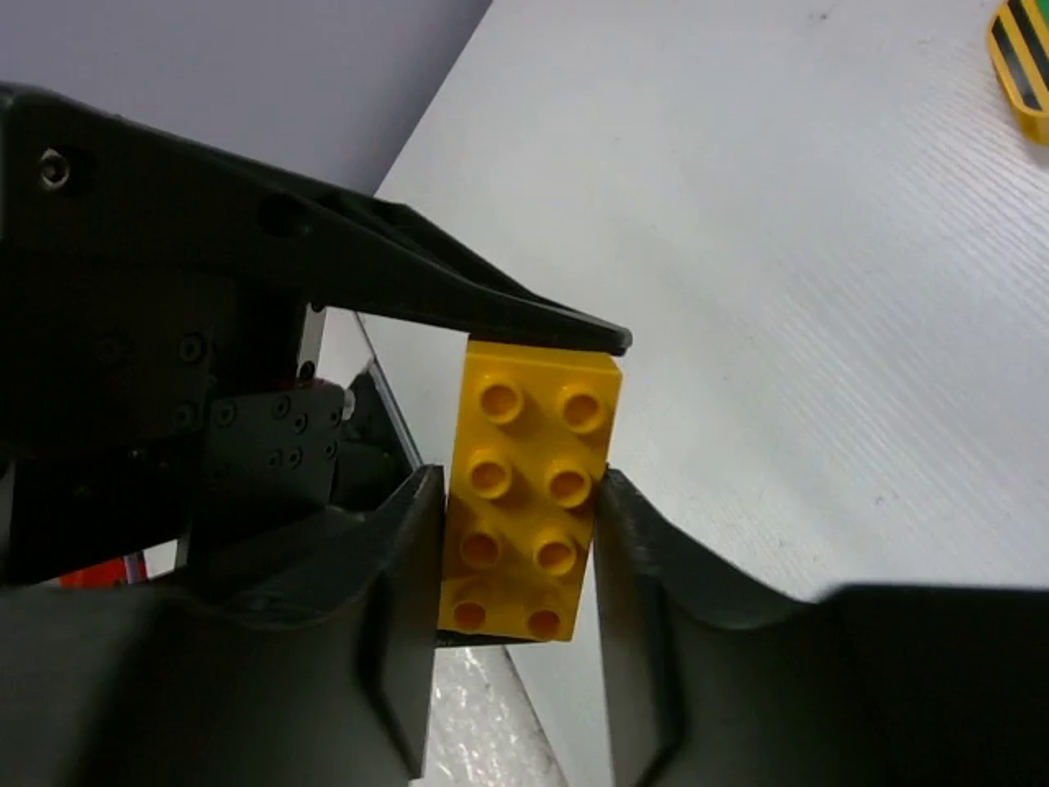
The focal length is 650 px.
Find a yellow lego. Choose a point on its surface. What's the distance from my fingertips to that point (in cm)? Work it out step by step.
Where the fingertips would meet: pixel (519, 481), depth ≈ 14.9 cm
Yellow lego: pixel (536, 409), depth ≈ 12.8 cm
Forward = object depth − fingertip depth = 12.8 − 14.9 = -2.1 cm
Right of the fingertips ≈ 0.3 cm
Down from the fingertips ≈ -1.7 cm
Straight-line distance = √(forward² + right² + down²) = √((-2.1)² + 0.3² + (-1.7)²) = 2.7 cm
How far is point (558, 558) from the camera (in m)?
0.13
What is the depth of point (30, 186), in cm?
9.0
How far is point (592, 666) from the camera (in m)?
0.40
